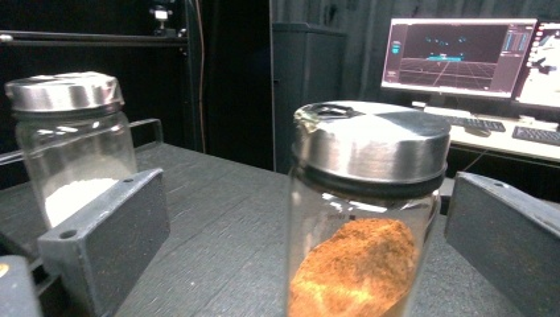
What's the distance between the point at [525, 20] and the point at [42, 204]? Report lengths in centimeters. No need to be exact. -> 220 cm
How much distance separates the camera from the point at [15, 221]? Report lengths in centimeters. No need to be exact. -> 21 cm
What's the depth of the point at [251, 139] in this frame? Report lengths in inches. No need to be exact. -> 51 in
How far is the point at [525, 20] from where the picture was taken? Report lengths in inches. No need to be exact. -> 62 in
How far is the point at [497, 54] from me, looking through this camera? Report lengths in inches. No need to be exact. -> 66 in
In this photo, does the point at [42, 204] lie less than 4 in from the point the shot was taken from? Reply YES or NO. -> NO
